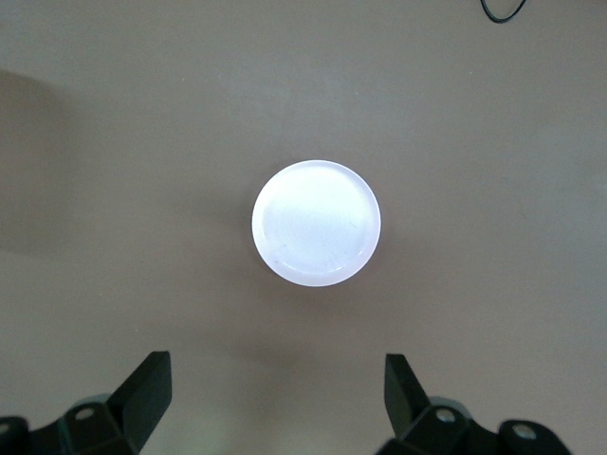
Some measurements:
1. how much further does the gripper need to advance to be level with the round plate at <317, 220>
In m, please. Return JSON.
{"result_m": 0.384}
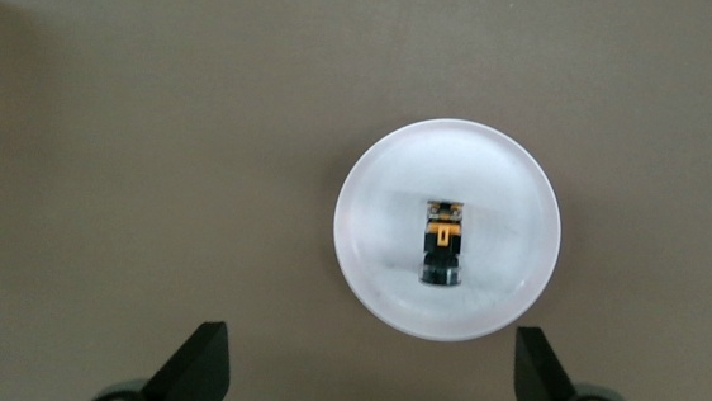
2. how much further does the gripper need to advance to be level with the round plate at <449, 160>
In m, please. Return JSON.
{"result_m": 0.248}
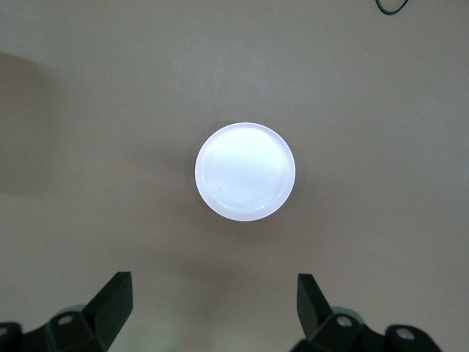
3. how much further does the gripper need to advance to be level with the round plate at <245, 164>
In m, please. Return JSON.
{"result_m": 0.378}
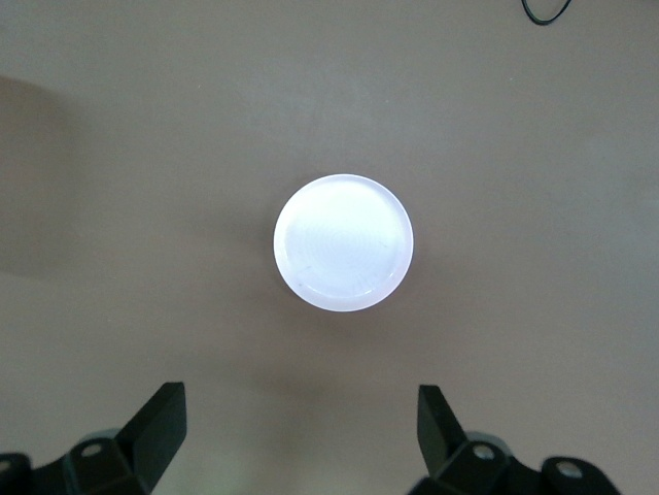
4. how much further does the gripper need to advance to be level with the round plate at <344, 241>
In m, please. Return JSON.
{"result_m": 0.385}
